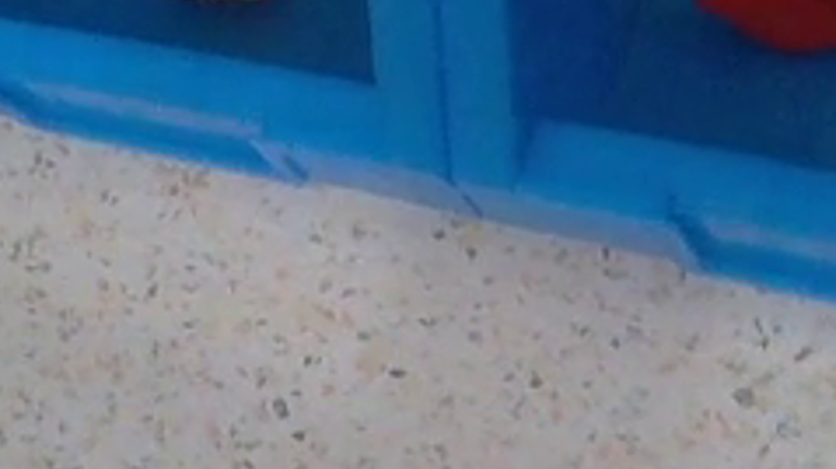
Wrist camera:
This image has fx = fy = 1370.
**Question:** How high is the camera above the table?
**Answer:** Around 29.0 cm

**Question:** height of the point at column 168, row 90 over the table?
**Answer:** Around 5.4 cm

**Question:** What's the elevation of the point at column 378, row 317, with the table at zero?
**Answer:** Around 0.0 cm

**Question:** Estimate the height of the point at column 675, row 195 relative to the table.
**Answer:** Around 5.4 cm

